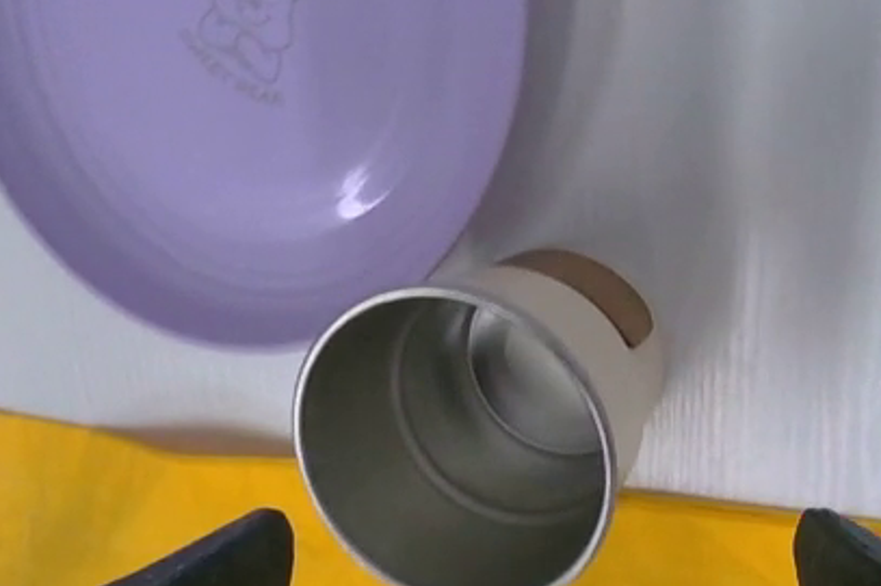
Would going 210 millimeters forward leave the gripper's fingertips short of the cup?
No.

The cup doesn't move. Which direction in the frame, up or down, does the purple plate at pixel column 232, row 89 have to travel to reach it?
down

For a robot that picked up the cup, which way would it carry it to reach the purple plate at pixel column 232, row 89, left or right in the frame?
left

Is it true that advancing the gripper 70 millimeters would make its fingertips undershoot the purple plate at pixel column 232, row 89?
Yes.

